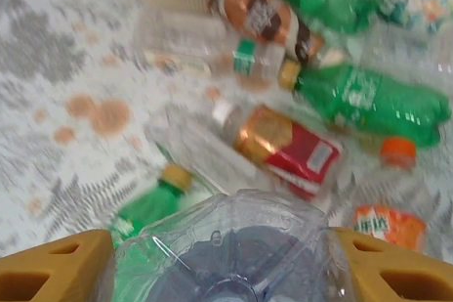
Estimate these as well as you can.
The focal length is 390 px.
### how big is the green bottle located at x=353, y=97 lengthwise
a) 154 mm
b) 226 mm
a

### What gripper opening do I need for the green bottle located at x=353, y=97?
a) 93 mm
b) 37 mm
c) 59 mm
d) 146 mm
c

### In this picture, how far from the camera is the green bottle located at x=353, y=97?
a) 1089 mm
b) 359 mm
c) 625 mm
b

